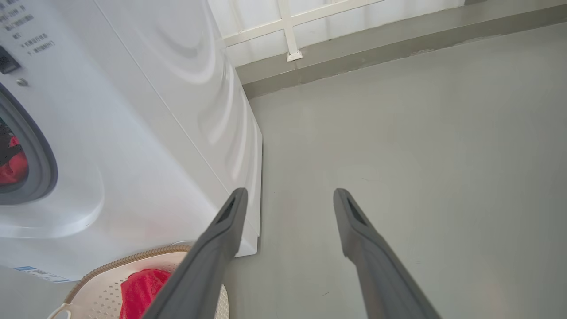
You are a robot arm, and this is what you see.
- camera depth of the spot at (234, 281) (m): 0.460
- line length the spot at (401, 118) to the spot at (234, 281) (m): 0.630
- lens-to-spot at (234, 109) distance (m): 0.521
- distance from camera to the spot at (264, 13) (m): 0.930
